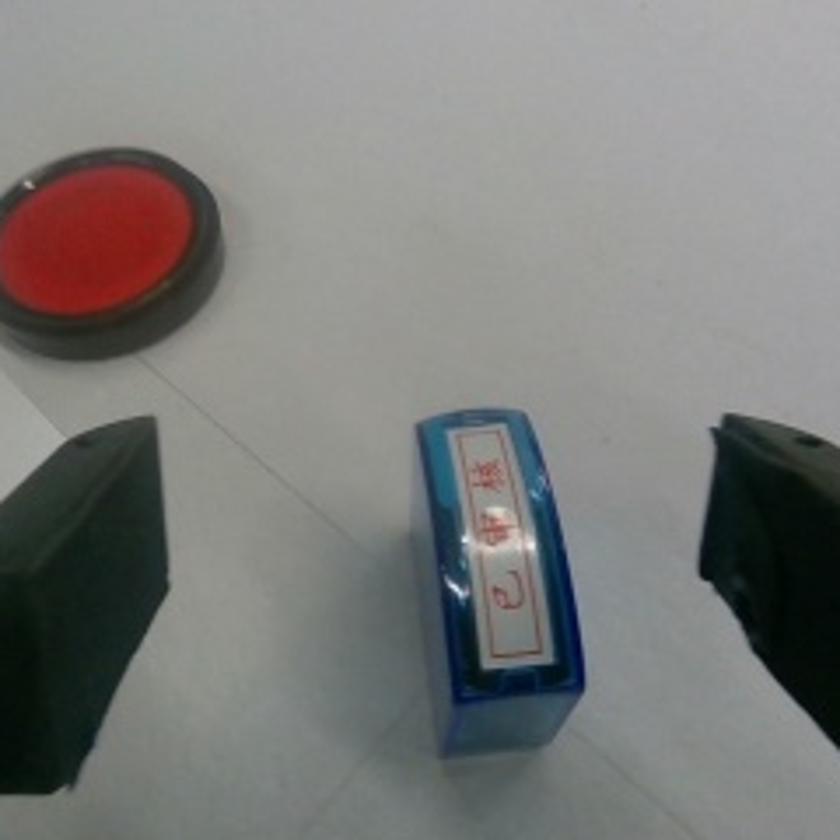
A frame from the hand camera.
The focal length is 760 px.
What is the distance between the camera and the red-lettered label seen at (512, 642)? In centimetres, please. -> around 10.8 centimetres
